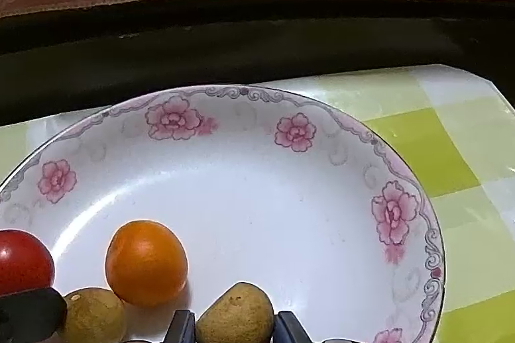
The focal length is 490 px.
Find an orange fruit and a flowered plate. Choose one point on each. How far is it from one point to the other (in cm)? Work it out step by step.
Orange fruit: at (146, 263), depth ≈ 17.0 cm
Flowered plate: at (390, 209), depth ≈ 18.2 cm
Difference in the image plane ≈ 9.3 cm
Depth difference = 18.2 - 17.0 = 1.2 cm
Distance = √(difference in the image plane² + depth difference²) = √(9.3² + 1.2²) = 9.4 cm
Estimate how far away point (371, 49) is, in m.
0.269
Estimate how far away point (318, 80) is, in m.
0.266
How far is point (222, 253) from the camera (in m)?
0.198
